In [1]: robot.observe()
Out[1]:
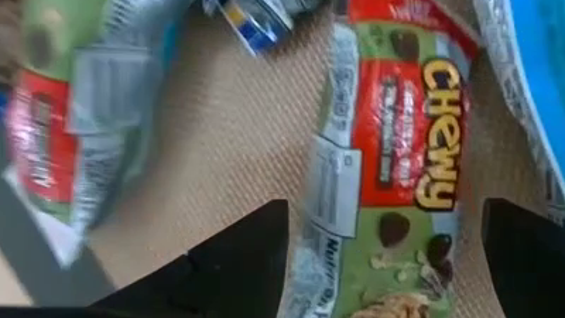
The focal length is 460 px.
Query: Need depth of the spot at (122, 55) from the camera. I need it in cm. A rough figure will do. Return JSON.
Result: {"estimate_cm": 11}
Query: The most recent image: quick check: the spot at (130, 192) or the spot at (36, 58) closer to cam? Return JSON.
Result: {"estimate": "spot at (36, 58)"}
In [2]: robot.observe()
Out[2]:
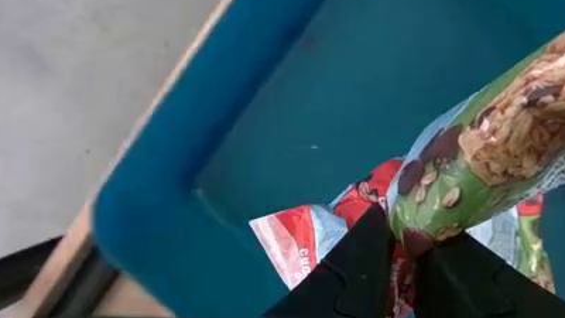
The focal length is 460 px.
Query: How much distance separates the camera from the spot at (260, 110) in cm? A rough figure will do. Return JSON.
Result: {"estimate_cm": 22}
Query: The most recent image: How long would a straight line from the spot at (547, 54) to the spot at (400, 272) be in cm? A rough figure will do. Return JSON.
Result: {"estimate_cm": 5}
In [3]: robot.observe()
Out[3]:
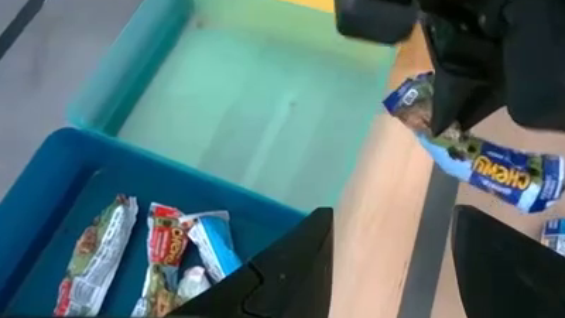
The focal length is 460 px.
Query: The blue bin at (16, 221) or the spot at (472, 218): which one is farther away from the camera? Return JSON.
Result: {"estimate": "blue bin at (16, 221)"}
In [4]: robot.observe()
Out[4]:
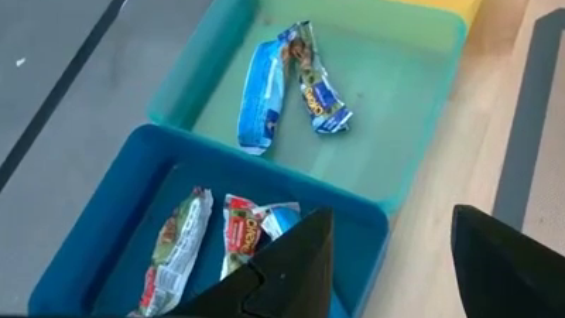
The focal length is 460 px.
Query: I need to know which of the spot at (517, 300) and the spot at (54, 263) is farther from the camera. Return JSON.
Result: {"estimate": "spot at (54, 263)"}
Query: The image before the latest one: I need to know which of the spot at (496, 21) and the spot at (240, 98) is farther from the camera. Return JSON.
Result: {"estimate": "spot at (240, 98)"}
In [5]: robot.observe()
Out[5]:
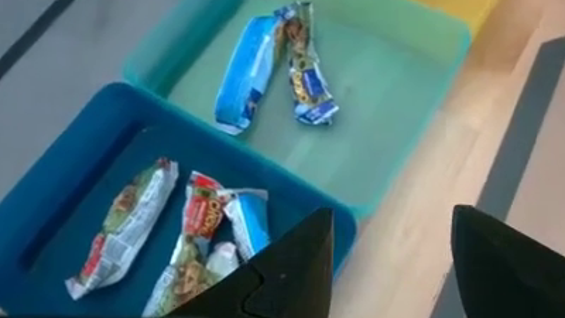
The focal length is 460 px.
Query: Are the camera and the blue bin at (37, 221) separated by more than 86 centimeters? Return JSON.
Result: {"estimate": false}
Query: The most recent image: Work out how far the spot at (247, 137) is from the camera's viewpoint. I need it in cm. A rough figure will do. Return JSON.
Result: {"estimate_cm": 44}
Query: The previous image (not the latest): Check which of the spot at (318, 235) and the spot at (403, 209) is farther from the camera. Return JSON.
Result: {"estimate": "spot at (403, 209)"}
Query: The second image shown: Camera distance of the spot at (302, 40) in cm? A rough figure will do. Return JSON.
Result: {"estimate_cm": 21}
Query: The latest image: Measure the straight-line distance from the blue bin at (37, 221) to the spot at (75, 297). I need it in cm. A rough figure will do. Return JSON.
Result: {"estimate_cm": 8}
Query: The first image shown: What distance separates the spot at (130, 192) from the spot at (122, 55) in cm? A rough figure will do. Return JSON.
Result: {"estimate_cm": 5}
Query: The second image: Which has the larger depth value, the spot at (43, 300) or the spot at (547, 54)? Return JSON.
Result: {"estimate": "spot at (43, 300)"}
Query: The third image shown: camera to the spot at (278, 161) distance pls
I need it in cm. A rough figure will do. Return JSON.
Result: {"estimate_cm": 44}
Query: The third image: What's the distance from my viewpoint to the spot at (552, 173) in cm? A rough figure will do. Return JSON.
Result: {"estimate_cm": 25}
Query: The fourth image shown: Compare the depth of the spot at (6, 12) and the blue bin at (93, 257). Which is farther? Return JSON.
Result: {"estimate": "spot at (6, 12)"}
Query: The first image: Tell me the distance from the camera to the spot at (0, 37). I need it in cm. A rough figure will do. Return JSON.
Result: {"estimate_cm": 12}
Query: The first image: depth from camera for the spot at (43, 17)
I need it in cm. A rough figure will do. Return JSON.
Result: {"estimate_cm": 10}
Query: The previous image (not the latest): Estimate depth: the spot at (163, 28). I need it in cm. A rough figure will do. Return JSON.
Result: {"estimate_cm": 184}
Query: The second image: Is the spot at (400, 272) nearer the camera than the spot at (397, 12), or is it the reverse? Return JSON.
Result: {"estimate": "spot at (400, 272)"}
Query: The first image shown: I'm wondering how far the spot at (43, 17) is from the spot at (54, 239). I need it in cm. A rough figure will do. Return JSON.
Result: {"estimate_cm": 6}
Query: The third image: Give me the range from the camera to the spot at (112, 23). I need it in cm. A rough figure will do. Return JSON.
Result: {"estimate_cm": 175}
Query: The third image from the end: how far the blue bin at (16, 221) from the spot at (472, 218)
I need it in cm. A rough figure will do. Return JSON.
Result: {"estimate_cm": 42}
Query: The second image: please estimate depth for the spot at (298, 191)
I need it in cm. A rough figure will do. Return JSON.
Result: {"estimate_cm": 22}
